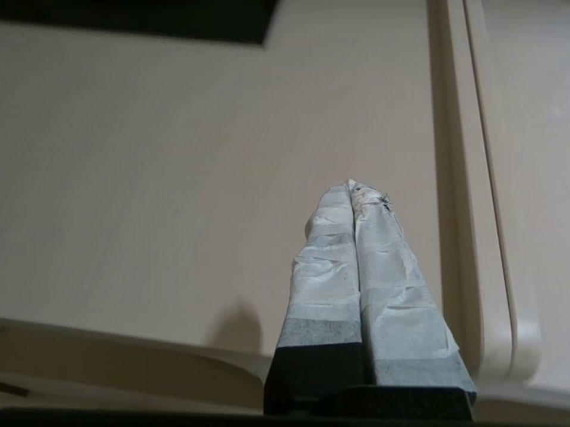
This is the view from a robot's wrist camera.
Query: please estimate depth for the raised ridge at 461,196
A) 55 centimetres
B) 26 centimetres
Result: B
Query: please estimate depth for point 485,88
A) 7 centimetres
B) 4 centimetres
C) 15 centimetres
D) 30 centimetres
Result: D
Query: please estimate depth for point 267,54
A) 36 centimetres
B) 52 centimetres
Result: A
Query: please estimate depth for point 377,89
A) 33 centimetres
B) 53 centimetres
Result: A
